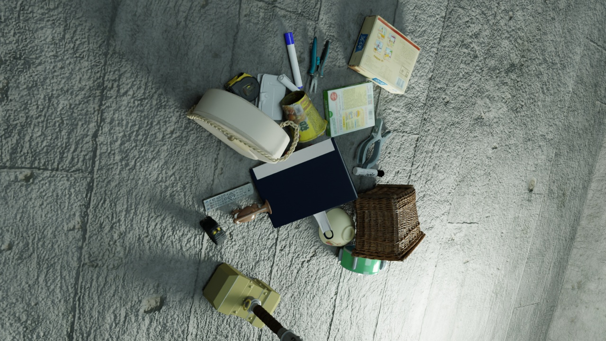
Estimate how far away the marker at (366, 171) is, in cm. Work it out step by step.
Edges: (352, 170), (384, 174)
True size across the view ≈ 10.1 cm
Apparent size = √((384 − 352)² + (174 − 170)²) = 32 px
Focal length ≈ 430 px
Depth = focal length × true size / apparent size = 430 × 10.1 / 32 = 135.7 cm
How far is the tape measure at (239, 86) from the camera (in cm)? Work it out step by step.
Edges: (228, 81), (258, 95)
True size across the view ≈ 8.0 cm
Apparent size = √((258 − 228)² + (95 − 81)²) = 33 px
Depth = focal length × true size / apparent size = 430 × 8.0 / 33 = 104.2 cm
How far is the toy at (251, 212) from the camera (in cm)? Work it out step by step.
Edges: (232, 219), (270, 207)
True size across the view ≈ 10.1 cm
Apparent size = √((270 − 232)² + (219 − 207)²) = 40 px
Depth = focal length × true size / apparent size = 430 × 10.1 / 40 = 108.6 cm
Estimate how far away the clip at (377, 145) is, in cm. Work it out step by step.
Edges: (383, 120), (358, 166)
True size across the view ≈ 16.3 cm
Apparent size = √((383 − 358)² + (166 − 120)²) = 52 px
Depth = focal length × true size / apparent size = 430 × 16.3 / 52 = 134.8 cm
